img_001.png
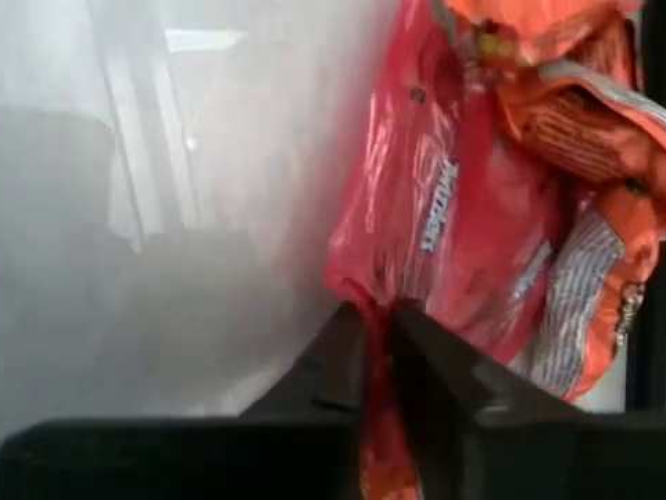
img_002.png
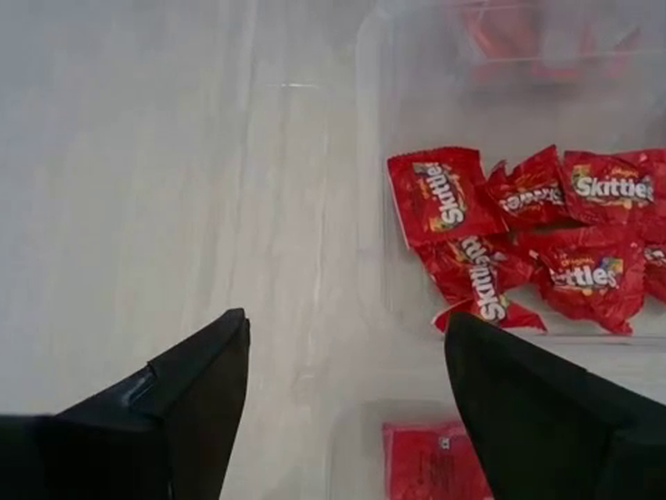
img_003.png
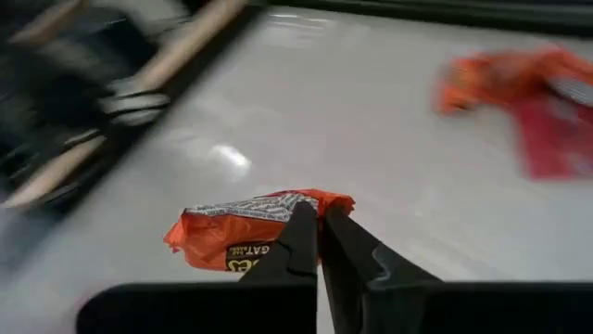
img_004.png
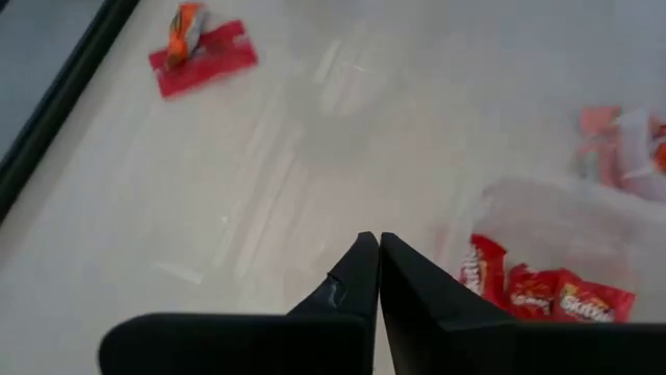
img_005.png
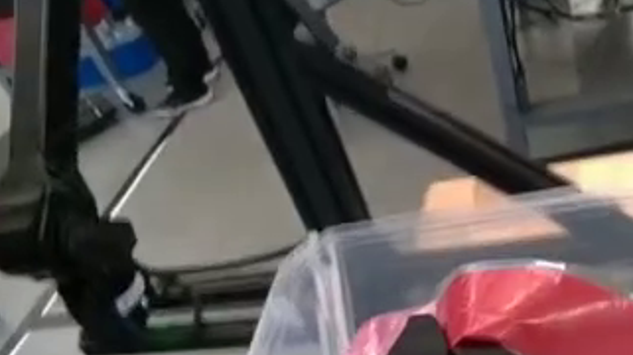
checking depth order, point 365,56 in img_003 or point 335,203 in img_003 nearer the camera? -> Point 335,203 in img_003.
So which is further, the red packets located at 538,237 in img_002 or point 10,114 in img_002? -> Point 10,114 in img_002.
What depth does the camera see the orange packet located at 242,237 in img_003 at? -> 0.103 m.
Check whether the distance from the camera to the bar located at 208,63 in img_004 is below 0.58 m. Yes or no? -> Yes.
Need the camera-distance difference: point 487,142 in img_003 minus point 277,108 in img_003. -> -0.139 m.
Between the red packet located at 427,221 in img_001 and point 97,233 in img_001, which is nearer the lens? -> Point 97,233 in img_001.
